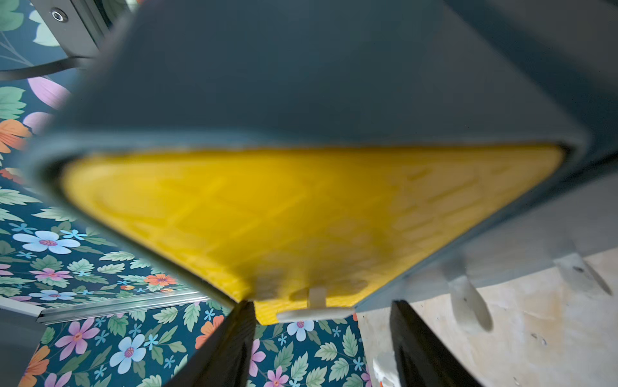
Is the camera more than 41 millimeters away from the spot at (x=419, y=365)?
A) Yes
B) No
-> A
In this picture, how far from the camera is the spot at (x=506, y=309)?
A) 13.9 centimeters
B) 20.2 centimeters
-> B
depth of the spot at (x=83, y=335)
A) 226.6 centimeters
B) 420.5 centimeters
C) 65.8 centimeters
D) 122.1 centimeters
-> C
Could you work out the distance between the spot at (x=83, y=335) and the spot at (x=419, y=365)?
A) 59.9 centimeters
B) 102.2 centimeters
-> B
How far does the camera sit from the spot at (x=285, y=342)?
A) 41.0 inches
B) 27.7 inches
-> B
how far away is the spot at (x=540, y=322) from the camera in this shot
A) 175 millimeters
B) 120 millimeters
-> A
